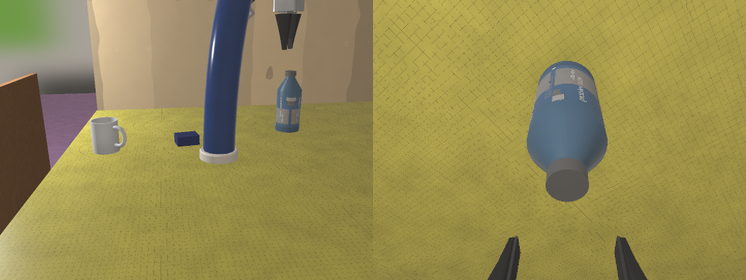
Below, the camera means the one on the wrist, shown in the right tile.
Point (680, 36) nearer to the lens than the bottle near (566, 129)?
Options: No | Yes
No
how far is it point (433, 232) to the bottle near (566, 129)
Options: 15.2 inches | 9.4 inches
15.2 inches
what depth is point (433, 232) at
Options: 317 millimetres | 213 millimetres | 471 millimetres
471 millimetres
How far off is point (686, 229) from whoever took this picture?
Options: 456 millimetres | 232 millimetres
456 millimetres
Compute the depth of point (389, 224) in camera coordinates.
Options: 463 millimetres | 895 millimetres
463 millimetres
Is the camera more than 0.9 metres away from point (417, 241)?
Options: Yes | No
No
